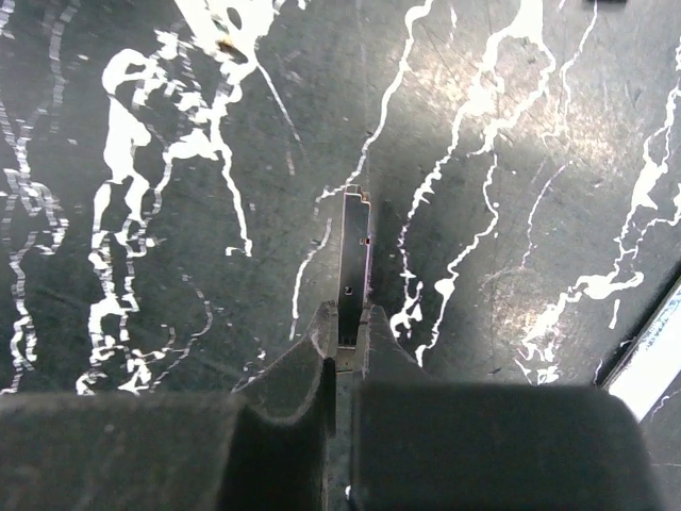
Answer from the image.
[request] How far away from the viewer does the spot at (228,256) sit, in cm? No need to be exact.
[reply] 19 cm
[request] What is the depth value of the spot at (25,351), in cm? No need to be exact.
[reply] 23 cm
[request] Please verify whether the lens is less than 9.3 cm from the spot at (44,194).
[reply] no
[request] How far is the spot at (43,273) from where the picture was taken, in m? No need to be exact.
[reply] 0.22 m
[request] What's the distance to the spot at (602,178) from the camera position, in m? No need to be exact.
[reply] 0.15 m
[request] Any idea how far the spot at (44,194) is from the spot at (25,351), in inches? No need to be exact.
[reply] 3 in
